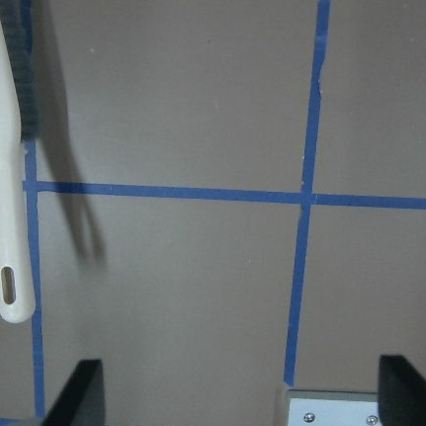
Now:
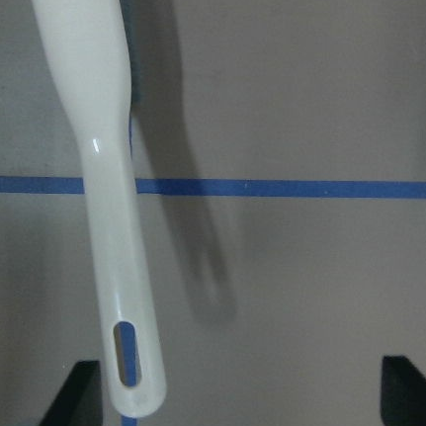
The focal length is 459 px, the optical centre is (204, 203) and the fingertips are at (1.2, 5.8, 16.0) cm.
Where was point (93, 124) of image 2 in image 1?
out of view
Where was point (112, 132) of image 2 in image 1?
[5, 156]
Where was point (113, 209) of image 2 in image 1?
[5, 202]
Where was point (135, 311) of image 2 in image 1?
[14, 260]
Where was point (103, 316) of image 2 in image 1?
out of view
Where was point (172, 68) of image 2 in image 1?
[62, 111]
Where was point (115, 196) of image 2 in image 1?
[5, 195]
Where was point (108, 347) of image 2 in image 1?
out of view
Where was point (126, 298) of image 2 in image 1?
[9, 253]
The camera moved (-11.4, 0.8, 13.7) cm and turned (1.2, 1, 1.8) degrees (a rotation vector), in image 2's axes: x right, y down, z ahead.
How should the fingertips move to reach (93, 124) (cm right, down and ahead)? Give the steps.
In image 1: out of view, so can't triangulate
Estimated depth: about 20.2 cm
Right of the camera = (x - centre x) * depth / focal length = (93 - 204) * 20.2 / 459 = -4.9 cm
Down from the camera = (y - centre y) * depth / focal length = (124 - 203) * 20.2 / 459 = -3.5 cm
From the fingertips = (right, down, depth) - fingertips = (-4.9, -3.5, 20.2) - (1.2, 5.8, 16.0) = (-6.1, -9.3, 4.2) cm
Would the fingertips close on that exact spot? no
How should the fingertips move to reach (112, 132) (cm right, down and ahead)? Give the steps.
In image 1: (5, 156)
Lens distortion: small
Without the rotation = (5, 156) rotated by (-1.2, -1, -1.8) degrees = (-5, 172)
Disparity in x = -5 - 112 = -117 px
Pixels from centre = -5 - 204 = -209 px
Depth = (focal length * move right - pixels from centre * move ahead) / disparity = (459 * (-11.4) - (-209) * 13.7) / (-117) = (-5232.6 - (-2863.3)) / (-117) = -2369.3 / (-117) = 20.3 cm
Right of the camera = (x - centre x) * depth / focal length = (112 - 204) * 20.3 / 459 = -4.1 cm
Down from the camera = (y - centre y) * depth / focal length = (132 - 203) * 20.3 / 459 = -3.1 cm
From the fingertips = (right, down, depth) - fingertips = (-4.1, -3.1, 20.3) - (1.2, 5.8, 16.0) = (-5.3, -8.9, 4.3) cm
Would the fingertips close on that exact spot? no
